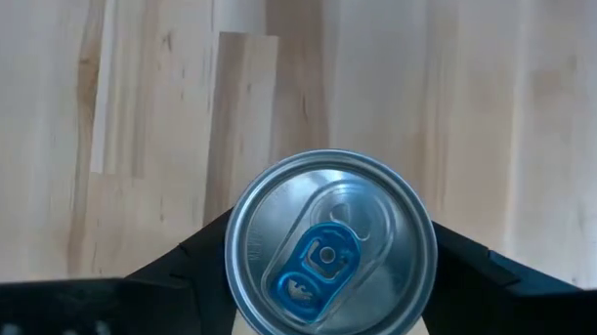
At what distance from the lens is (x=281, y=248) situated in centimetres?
7.6

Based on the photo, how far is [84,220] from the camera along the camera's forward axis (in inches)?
9.19

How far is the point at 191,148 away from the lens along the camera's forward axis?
23.3cm

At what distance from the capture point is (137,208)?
0.765ft

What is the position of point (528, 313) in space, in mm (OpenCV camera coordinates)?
(40, 26, 55)

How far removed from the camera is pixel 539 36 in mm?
232

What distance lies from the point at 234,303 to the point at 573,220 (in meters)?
0.27

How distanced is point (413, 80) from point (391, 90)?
1.8 centimetres

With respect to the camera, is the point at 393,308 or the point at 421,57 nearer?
the point at 393,308

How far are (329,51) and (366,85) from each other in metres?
0.04

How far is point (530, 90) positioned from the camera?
23.1 cm

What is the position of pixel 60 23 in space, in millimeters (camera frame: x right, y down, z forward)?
(-178, -107, 235)

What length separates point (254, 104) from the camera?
0.23 m

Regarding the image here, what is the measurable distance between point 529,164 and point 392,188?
21.4cm

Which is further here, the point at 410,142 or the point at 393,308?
the point at 410,142

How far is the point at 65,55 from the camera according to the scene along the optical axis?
0.23 metres

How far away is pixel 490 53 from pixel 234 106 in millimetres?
193

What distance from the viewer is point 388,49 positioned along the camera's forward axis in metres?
0.23

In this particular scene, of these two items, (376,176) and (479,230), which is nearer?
(376,176)

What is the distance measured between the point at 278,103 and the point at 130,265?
0.16 meters

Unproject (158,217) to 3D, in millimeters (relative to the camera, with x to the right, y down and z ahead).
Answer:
(-103, 37, 233)
